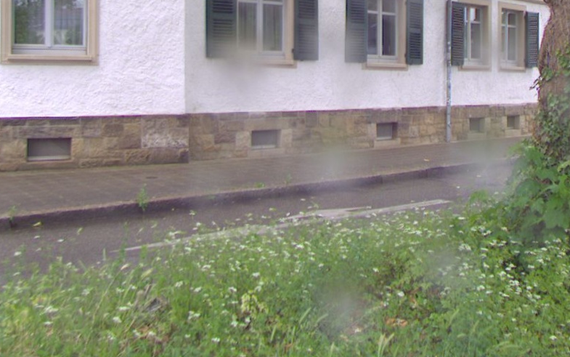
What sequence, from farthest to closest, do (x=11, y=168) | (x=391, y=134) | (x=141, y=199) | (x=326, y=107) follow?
(x=391, y=134)
(x=326, y=107)
(x=11, y=168)
(x=141, y=199)

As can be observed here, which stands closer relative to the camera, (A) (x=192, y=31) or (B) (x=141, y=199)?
(B) (x=141, y=199)

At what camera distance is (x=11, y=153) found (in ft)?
38.8

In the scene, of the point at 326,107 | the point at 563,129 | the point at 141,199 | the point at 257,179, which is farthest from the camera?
the point at 326,107

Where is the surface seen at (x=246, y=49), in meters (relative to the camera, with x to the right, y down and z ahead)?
(-0.74, -2.41, 13.94)

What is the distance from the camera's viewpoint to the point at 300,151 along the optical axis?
14.6 metres

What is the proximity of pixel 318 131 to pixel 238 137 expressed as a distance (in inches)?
74.1

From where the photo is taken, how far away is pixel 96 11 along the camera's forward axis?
476 inches

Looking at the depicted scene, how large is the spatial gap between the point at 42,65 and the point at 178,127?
247 cm

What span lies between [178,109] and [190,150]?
82 cm

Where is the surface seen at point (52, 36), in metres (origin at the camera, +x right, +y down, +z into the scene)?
(-3.90, -2.29, 12.10)

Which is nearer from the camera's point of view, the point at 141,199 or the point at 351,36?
the point at 141,199

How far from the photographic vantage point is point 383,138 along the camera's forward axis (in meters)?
16.2

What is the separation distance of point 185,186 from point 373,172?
325cm

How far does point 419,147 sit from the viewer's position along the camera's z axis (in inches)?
615

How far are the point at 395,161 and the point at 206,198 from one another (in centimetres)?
442

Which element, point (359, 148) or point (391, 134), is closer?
point (359, 148)

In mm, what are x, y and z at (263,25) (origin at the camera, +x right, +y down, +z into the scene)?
(-427, -2928, 14222)

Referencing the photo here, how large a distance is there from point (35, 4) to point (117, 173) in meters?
3.20

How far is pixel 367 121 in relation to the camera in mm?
15666

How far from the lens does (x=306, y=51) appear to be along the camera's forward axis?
47.4 ft

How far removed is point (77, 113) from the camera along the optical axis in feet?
40.0

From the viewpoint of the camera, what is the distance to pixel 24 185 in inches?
413
